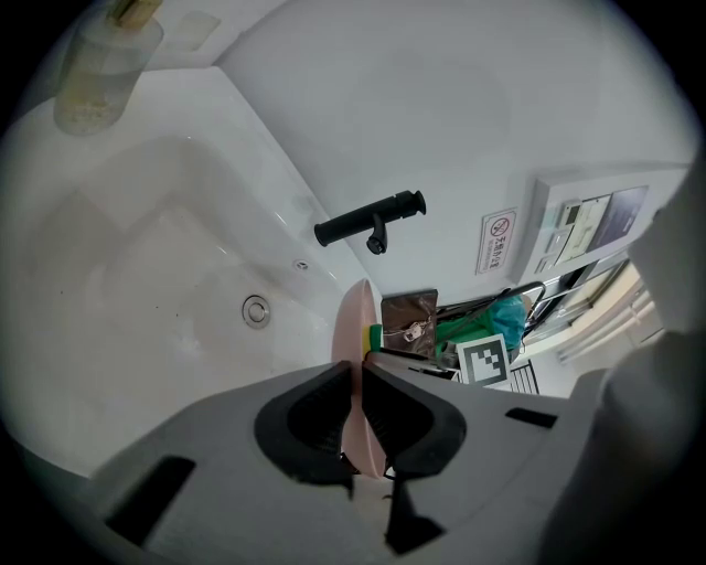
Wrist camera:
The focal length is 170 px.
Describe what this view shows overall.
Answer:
A wrist camera looks down over a white basin with a round metal drain and a black faucet on the ledge beside it. A clear container stands at the upper left, and a sign and a panel are on the wall. Some dark, green and blue items and a black-and-white square marker are on the right.
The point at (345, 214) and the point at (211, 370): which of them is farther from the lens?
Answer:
The point at (345, 214).
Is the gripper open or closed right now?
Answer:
The gripper is closed, with a pale pink object between its fingers.
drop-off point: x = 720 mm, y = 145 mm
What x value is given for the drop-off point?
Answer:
The x value for the drop-off point is 720 mm.
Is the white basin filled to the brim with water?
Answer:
No, the basin isn't full of water.
